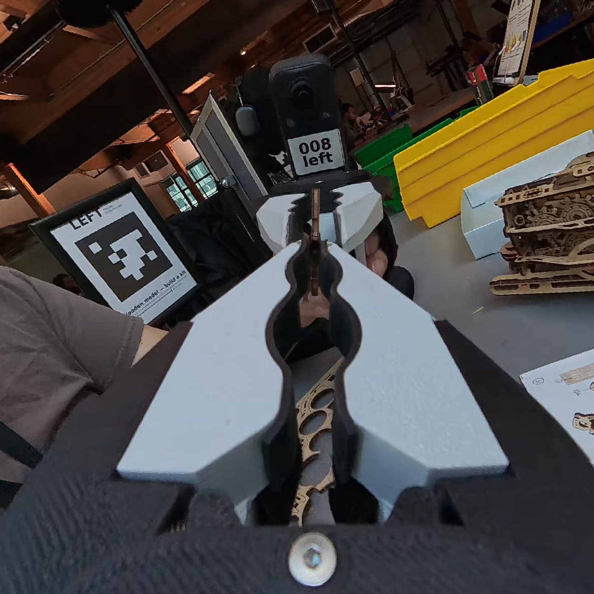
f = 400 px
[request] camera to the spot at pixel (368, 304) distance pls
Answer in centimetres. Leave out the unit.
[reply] 10.0
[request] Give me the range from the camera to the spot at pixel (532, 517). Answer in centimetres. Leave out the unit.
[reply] 5.8
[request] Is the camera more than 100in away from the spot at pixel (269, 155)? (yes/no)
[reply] no
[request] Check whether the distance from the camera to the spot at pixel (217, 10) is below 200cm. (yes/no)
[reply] no
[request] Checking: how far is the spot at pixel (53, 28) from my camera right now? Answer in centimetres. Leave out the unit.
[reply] 365.0
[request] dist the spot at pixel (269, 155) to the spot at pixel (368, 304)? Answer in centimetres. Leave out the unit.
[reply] 132.4
